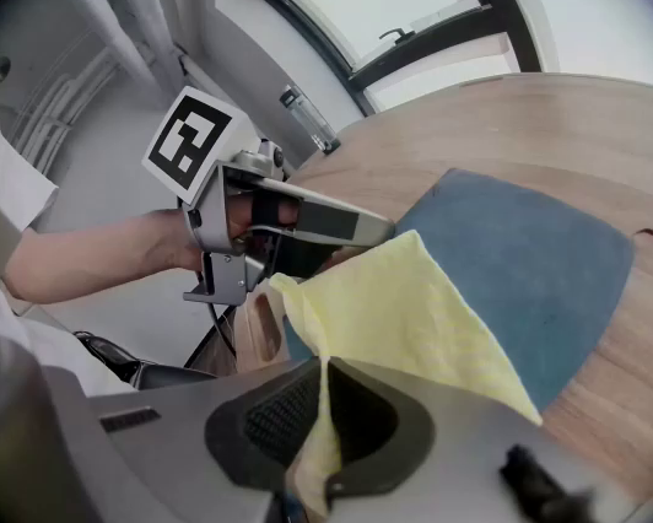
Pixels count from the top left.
Question: How far is the yellow cloth at (395, 311) from me, looking through this camera? No need to be exact. Tell me briefly.
Answer: Depth: 4 inches.

Question: Depth to the surface at (469, 189), please. No need to be exact. Answer in a sentence.
Answer: The surface at (469, 189) sits about 5 inches away.

Question: Let me know the depth of the surface at (262, 294). No need to be exact. Answer in a sentence.
Answer: It's 10 inches away.

